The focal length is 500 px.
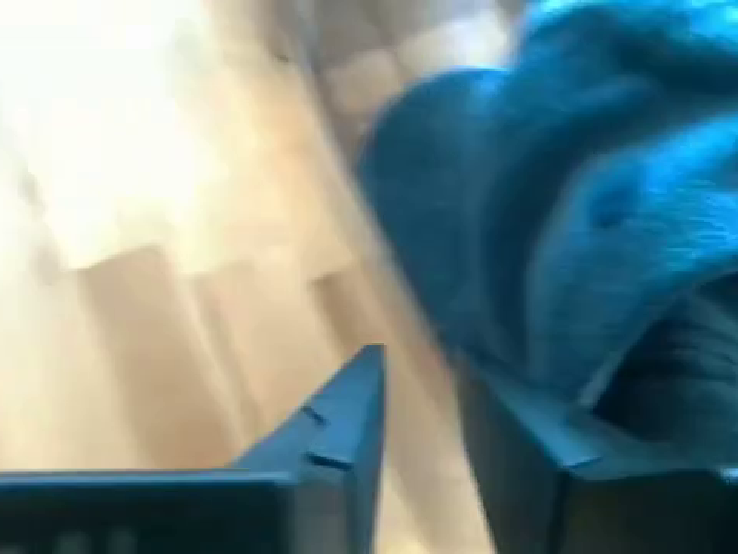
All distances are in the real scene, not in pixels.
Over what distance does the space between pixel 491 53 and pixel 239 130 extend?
0.476 ft

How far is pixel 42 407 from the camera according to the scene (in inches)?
8.25

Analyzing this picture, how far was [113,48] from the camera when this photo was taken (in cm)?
24.9

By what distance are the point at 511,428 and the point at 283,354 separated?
167 millimetres

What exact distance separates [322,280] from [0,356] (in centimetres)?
13.9

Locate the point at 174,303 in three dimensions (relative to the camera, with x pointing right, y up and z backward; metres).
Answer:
(-0.088, -0.012, -0.227)

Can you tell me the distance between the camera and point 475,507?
0.737 ft

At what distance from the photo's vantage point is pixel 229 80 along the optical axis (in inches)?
10.01

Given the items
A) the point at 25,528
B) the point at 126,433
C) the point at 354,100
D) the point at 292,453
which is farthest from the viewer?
the point at 354,100

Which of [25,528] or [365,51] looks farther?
[365,51]

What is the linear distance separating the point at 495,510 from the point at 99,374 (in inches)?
7.51

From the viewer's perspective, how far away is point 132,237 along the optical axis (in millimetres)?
231

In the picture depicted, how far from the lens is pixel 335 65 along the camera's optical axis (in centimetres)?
26.3

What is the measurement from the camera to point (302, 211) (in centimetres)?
24.4

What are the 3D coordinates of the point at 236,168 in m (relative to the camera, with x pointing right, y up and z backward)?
(-0.065, 0.053, -0.245)

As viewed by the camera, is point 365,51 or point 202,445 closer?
point 202,445

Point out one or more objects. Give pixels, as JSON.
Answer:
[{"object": "blue knit", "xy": [649, 231]}]

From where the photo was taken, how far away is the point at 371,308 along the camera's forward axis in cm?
23.8
